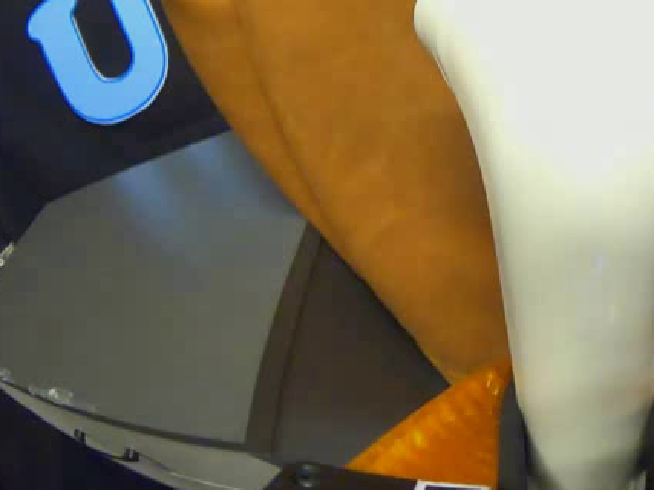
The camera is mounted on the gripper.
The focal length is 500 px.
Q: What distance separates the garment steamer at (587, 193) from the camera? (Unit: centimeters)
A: Close to 9.1 cm.
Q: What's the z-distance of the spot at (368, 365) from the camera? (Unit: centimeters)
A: Maybe 27.1 cm.
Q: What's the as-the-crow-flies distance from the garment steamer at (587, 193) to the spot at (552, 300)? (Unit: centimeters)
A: Roughly 2.8 cm.
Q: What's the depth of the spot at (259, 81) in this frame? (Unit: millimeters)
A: It's about 234 mm away.
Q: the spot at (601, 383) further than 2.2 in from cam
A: Yep
